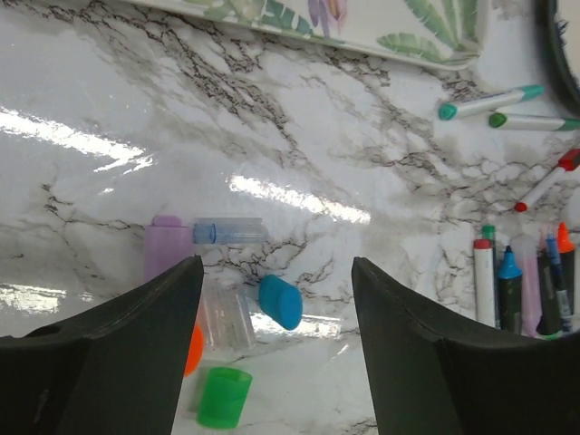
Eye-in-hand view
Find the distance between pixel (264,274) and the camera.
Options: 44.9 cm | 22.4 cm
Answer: 22.4 cm
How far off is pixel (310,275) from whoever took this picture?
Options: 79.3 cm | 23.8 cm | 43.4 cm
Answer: 23.8 cm
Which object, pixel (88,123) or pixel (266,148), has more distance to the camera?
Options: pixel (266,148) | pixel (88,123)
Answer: pixel (266,148)
